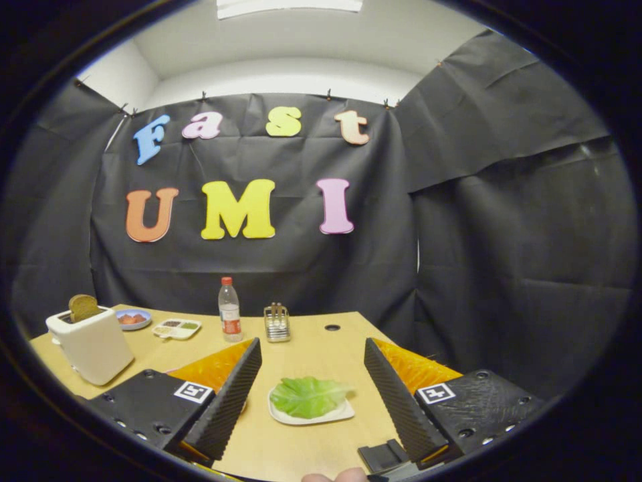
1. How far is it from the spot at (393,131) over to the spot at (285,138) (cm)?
65.0 cm.
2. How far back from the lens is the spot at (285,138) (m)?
1.020 m.
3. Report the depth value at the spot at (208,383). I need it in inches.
2.8 in.
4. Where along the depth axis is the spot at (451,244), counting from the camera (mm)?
804 mm.
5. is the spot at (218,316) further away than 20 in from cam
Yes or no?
Yes.
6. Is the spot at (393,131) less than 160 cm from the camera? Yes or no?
Yes.
